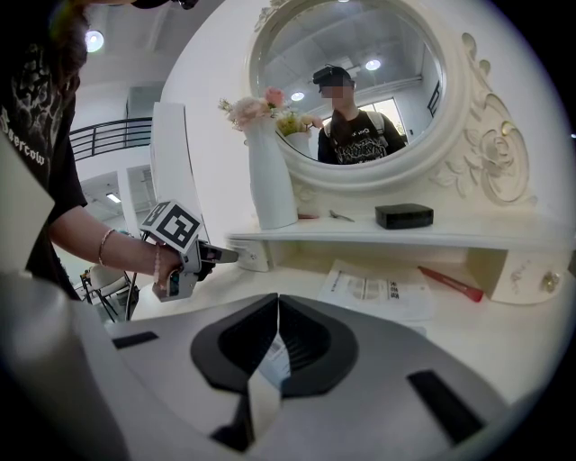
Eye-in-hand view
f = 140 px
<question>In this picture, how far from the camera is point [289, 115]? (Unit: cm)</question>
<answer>32.1 cm.</answer>
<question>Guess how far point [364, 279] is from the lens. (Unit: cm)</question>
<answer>19.0 cm.</answer>
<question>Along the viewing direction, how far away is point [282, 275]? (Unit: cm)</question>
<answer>26.7 cm.</answer>
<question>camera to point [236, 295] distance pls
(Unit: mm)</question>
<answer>225 mm.</answer>
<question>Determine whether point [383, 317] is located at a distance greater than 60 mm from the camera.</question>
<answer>Yes.</answer>
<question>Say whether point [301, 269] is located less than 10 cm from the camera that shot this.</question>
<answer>No.</answer>
